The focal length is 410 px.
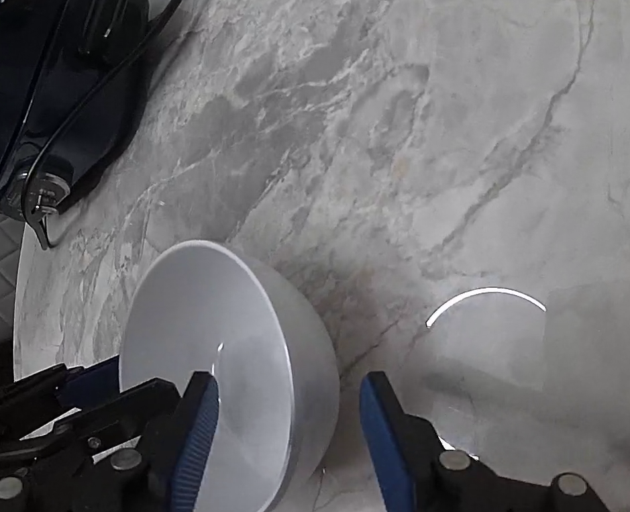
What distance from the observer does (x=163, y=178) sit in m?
0.272

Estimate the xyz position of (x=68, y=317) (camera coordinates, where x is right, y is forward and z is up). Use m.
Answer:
(-0.256, 0.370, -0.061)

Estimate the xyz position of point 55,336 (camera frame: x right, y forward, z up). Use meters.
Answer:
(-0.296, 0.397, -0.089)

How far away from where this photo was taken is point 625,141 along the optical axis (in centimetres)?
10.4

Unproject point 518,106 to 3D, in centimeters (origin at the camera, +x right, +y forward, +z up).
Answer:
(7.4, 13.0, 5.5)

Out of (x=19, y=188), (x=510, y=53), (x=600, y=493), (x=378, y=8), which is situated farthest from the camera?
(x=19, y=188)

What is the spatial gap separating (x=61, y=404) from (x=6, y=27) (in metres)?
0.260

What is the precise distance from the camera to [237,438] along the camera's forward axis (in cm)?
17.9

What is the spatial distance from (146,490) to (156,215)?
0.231 meters

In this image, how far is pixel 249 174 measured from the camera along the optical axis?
8.42 inches

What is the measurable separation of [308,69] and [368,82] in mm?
40

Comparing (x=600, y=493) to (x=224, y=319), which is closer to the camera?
(x=600, y=493)

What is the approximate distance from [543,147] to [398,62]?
2.96 inches

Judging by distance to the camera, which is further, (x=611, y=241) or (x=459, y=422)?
(x=459, y=422)

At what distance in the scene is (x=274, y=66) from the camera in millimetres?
215

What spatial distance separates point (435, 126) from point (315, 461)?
13.0 centimetres

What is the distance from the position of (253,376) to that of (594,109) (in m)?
0.176

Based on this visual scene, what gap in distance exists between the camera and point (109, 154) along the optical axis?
34.2 cm

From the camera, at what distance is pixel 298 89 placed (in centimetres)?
20.0

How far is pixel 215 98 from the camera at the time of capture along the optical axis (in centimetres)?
24.6

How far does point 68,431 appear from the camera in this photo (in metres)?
0.121

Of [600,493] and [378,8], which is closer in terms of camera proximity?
[600,493]

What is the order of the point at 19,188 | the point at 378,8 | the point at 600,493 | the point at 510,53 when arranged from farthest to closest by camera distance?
the point at 19,188 → the point at 378,8 → the point at 510,53 → the point at 600,493
